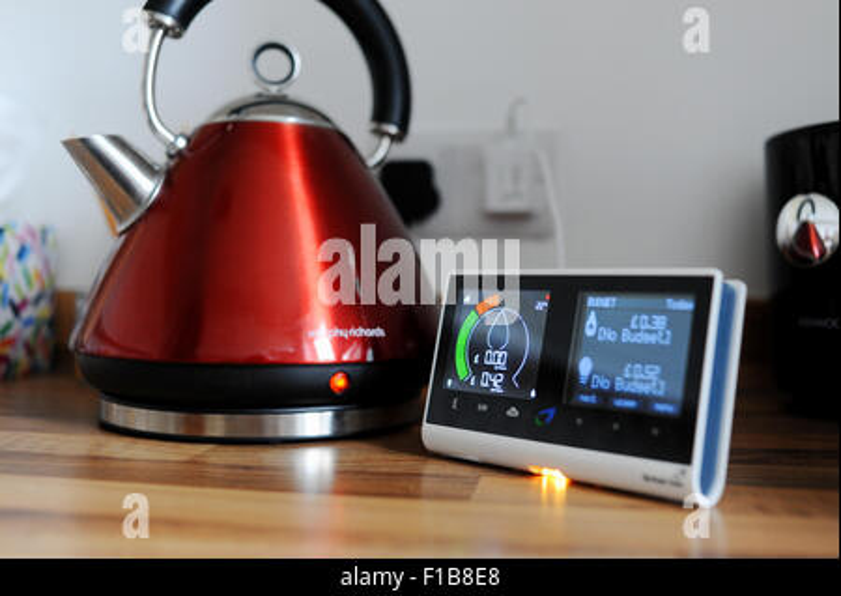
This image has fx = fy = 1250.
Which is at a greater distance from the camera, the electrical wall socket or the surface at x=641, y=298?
the electrical wall socket
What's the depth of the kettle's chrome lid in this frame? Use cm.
about 78.2 cm
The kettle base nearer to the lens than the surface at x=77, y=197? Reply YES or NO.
YES
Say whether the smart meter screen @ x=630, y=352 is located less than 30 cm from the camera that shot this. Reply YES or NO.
NO
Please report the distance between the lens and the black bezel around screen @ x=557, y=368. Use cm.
about 65.3 cm
